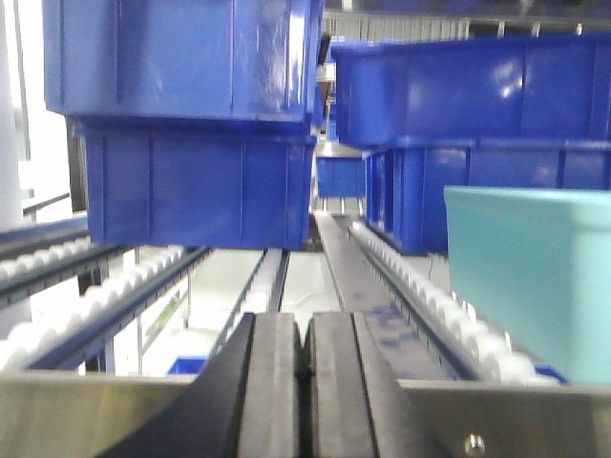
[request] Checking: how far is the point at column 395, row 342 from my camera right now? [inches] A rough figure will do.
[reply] 11 inches.
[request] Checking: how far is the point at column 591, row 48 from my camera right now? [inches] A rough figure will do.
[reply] 29 inches.
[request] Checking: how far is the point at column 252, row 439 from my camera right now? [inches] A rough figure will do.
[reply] 3 inches.
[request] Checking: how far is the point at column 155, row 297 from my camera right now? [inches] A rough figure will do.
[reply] 21 inches.
